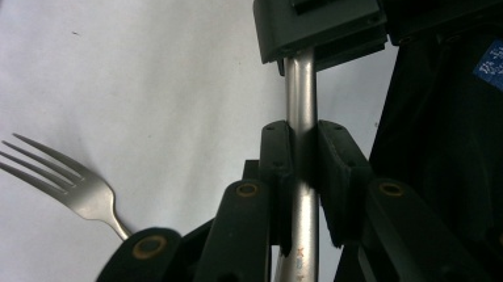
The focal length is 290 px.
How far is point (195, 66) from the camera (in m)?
0.177
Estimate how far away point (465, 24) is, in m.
0.089
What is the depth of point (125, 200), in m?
0.170
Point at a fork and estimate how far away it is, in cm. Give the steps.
Location: (84, 193)
Opposite edges: (58, 200), (80, 164)
Size in the image = sqrt((80 - 58)**2 + (200 - 164)**2) = 42 px
Physical size ~ 2.4 cm
Depth = focal length * physical size / size in the image = 290 * 2.4 / 42 = 16.6 cm
